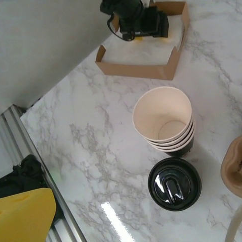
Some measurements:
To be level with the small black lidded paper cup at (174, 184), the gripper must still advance 18 cm.
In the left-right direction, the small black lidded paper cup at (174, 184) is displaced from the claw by 4 cm right.
